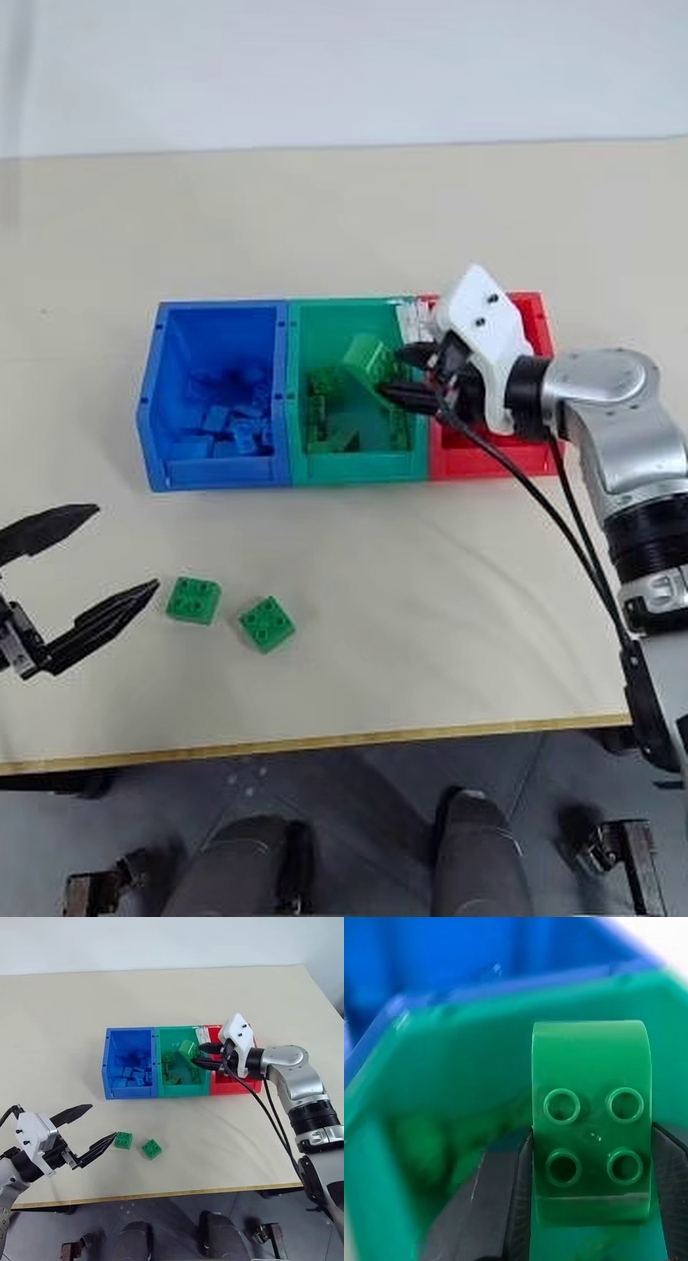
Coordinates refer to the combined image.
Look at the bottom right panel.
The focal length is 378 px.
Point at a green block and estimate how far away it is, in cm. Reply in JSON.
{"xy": [589, 1121], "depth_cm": 9.4}
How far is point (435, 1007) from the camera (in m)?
0.144
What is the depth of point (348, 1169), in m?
0.137
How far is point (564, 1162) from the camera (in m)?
0.094
